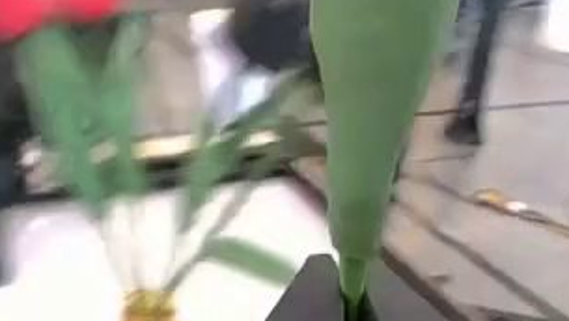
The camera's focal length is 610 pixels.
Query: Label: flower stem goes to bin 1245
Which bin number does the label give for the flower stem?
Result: Bin 1245
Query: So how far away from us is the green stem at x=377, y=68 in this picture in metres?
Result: 0.08
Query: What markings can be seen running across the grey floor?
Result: Dark straight lines run across the floor, like joints between slabs.
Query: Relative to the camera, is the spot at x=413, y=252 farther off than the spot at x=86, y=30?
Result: yes
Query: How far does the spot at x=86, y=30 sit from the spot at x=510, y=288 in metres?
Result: 2.31
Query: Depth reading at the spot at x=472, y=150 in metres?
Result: 3.63
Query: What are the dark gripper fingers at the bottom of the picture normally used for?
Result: They are used for grasping and holding objects.
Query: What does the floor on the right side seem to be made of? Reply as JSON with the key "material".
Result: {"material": "stone or tile"}
